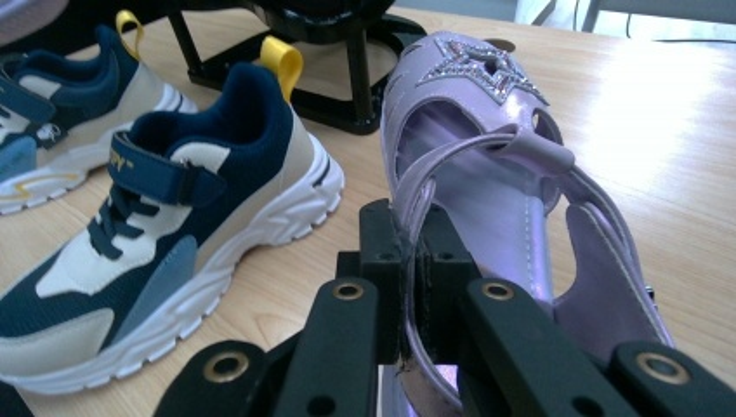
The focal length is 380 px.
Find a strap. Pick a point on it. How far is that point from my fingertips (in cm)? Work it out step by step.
Where the fingertips would meet: at (396, 229), depth: about 11.2 cm
Strap: at (174, 183), depth: about 18.1 cm
Forward = object depth - fingertip depth = 18.1 - 11.2 = 6.9 cm
Right of the fingertips: about -10.2 cm
Down from the fingertips: about -1.8 cm
Straight-line distance = sqrt(forward^2 + right^2 + down^2) = sqrt(6.9^2 + (-10.2)^2 + (-1.8)^2) = 12.4 cm
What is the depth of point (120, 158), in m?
0.184
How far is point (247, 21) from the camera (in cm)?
59.3
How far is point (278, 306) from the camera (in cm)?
22.8
